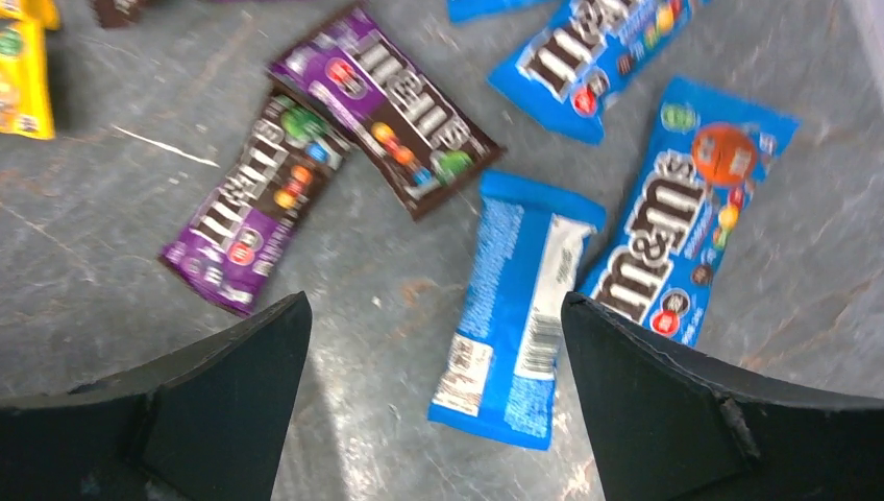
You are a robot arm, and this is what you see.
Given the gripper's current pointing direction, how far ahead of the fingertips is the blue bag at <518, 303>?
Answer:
3.7 cm
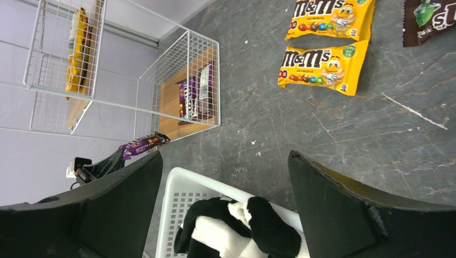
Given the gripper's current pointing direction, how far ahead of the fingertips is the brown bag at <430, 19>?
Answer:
13.9 cm
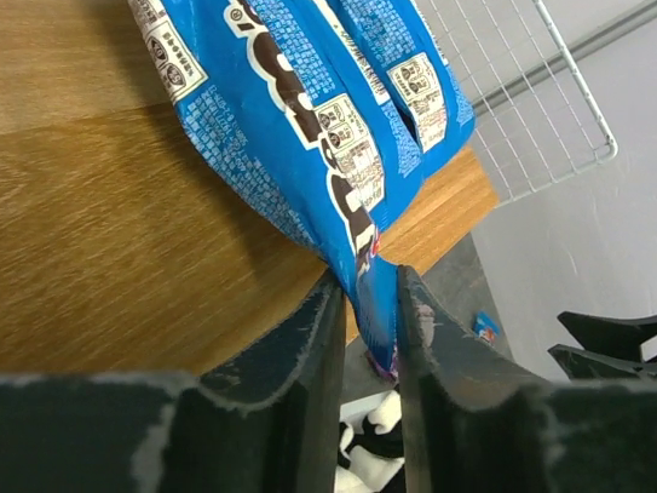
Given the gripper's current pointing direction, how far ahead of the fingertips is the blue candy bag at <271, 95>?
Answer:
2.6 cm
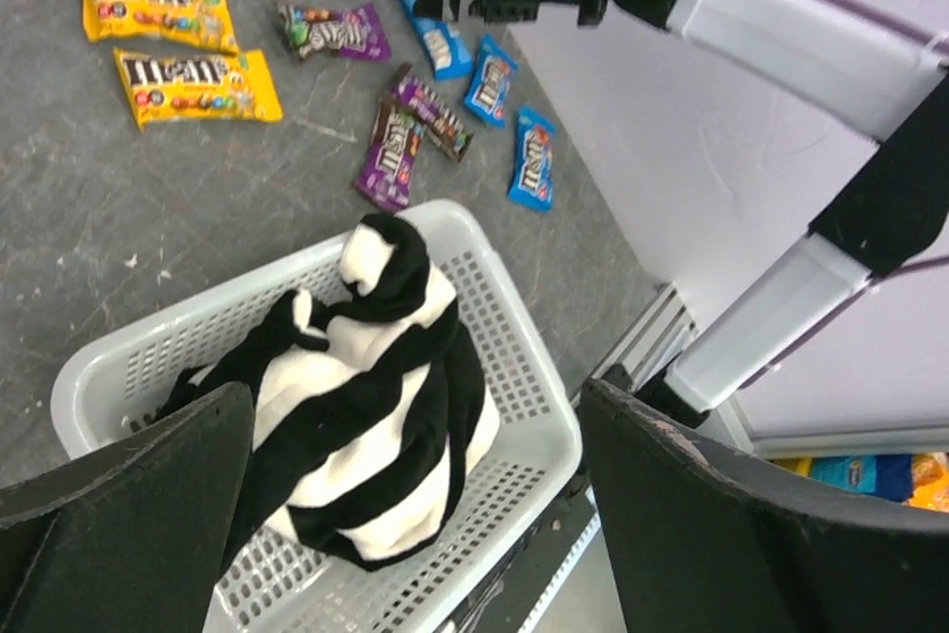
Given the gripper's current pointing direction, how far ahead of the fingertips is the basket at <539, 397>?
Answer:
18.9 cm
